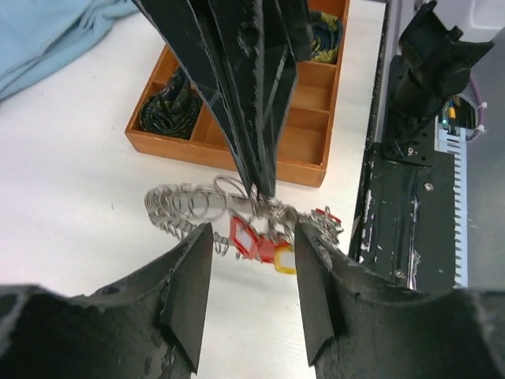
The wooden tray located at <304, 146> is the target; the vertical direction the red key tag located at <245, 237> needs to travel in the image is up.
Relative to the wooden tray located at <304, 146>, the red key tag in camera depth is closer.
to line up with the gripper, the wooden tray located at <304, 146> should go in the frame to the left.
